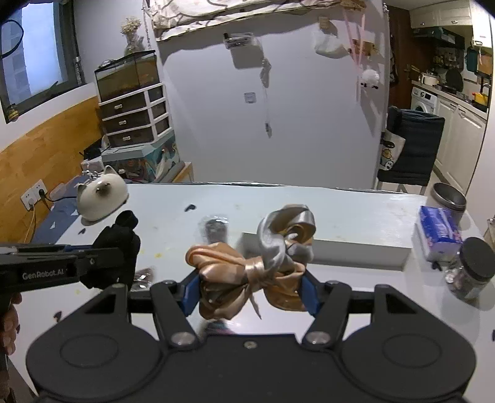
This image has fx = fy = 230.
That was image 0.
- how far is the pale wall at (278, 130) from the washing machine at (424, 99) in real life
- 218.7 cm.
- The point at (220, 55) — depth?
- 91.1 cm.
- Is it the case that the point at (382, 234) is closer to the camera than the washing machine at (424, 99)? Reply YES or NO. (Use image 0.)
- YES.
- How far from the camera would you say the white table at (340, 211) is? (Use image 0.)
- 51.0 cm.
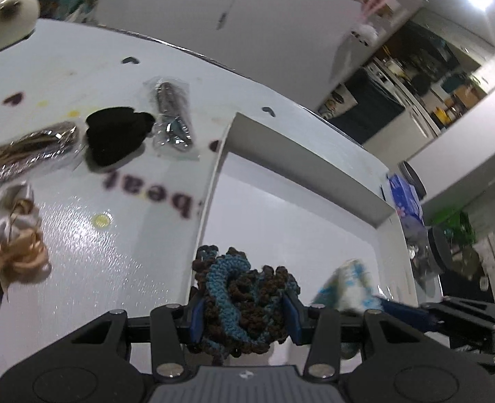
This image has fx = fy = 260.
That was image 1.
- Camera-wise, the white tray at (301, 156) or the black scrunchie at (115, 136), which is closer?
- The black scrunchie.
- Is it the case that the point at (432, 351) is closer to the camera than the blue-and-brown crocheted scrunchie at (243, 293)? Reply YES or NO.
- YES.
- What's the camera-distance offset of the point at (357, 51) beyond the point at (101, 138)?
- 70.4 cm.
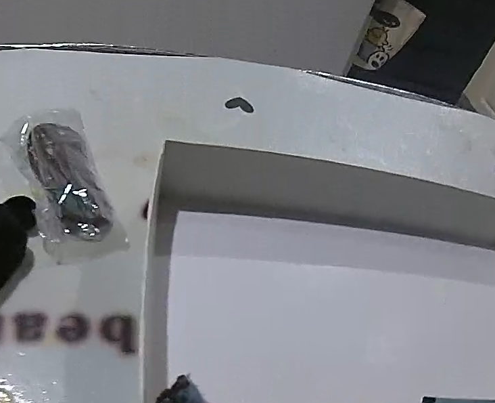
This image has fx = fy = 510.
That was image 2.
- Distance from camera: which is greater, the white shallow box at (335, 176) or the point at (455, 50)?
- The point at (455, 50).
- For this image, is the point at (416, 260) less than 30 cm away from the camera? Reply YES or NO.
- NO.
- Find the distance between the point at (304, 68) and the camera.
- 126.3 cm.
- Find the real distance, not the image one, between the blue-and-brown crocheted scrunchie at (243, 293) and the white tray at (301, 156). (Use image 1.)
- 24.6 cm.
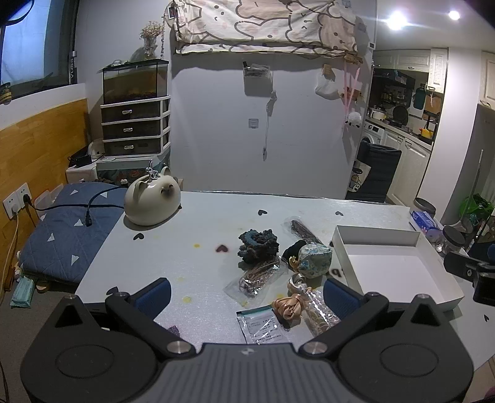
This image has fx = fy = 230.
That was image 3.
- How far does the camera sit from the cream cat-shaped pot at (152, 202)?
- 55.5 cm.
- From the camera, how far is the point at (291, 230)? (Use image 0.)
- 13.9 cm.
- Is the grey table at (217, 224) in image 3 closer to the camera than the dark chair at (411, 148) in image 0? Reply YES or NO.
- YES.
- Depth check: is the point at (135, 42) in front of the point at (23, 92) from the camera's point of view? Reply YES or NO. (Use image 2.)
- NO.
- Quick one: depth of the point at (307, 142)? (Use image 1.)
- 45.4 cm.
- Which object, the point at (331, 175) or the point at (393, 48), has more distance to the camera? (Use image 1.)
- The point at (393, 48).
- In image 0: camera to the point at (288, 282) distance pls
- 12.4 cm.
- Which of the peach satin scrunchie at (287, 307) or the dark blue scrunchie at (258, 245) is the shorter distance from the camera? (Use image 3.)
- The peach satin scrunchie.
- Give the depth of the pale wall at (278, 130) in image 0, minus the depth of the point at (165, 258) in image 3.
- 62.7 cm.
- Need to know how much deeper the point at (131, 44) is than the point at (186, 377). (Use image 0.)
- 76.8 cm.
